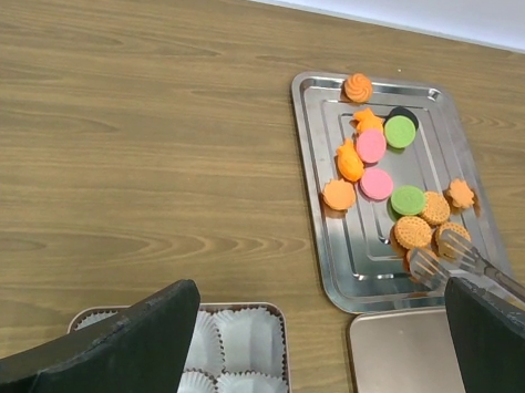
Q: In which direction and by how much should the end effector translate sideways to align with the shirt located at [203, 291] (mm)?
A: Can't see any shirt
Q: At which pixel can you see any orange cookies, and how far away, in mm?
A: [415, 235], 527 millimetres
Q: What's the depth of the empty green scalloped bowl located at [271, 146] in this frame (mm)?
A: Empty green scalloped bowl not visible
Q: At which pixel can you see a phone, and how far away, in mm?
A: Not in the image
